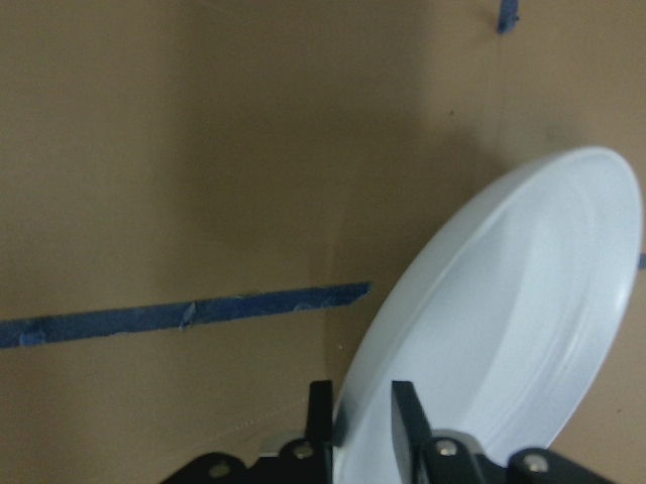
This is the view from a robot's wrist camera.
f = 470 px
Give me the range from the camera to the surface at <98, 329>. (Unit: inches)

That's 7.1 inches.

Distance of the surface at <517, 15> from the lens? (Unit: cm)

That's 22.2 centimeters.

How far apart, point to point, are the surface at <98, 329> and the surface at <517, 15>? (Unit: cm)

23.2 centimeters

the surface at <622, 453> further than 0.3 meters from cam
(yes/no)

Yes.

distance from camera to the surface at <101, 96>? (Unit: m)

About 0.163 meters.

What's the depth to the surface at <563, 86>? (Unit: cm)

24.4 centimeters, roughly.

